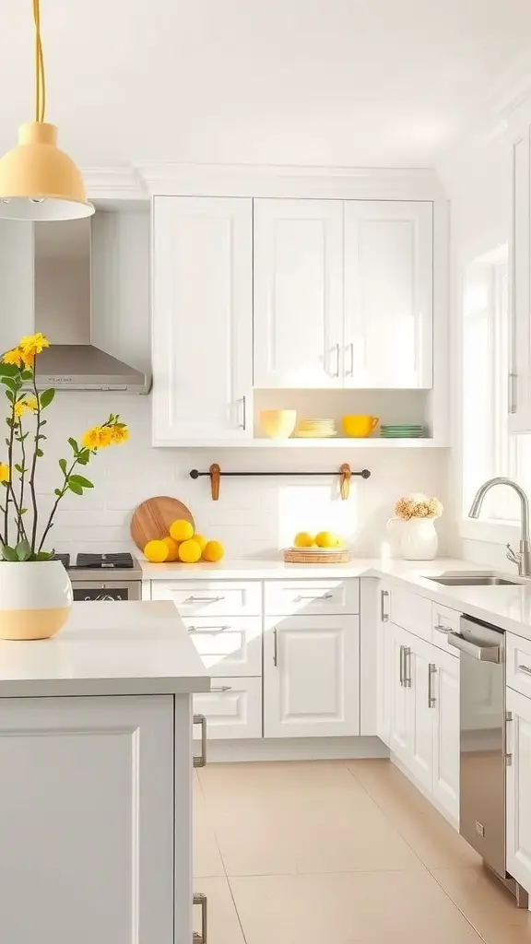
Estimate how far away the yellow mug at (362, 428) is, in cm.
508.6
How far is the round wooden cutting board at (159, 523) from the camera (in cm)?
515.6
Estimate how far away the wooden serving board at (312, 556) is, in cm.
489.1
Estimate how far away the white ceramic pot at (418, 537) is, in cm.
494.5
